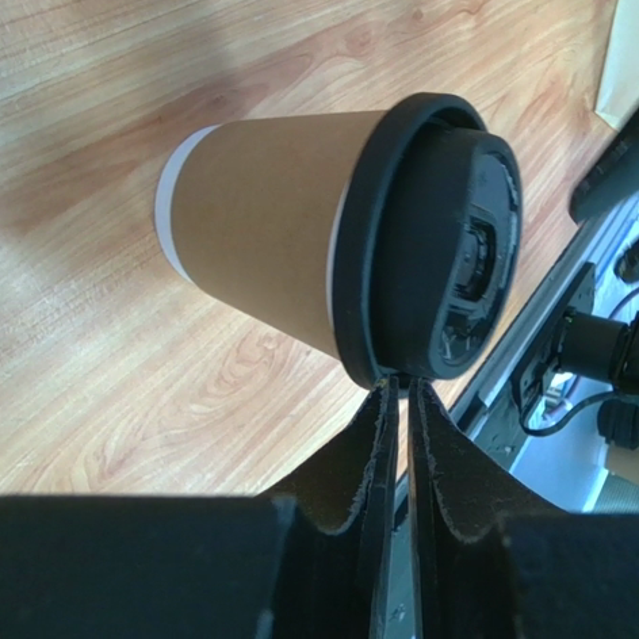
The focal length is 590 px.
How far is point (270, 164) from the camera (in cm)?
16.4
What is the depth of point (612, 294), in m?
0.749
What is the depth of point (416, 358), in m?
0.149
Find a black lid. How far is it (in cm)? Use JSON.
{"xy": [432, 222], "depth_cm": 14.1}
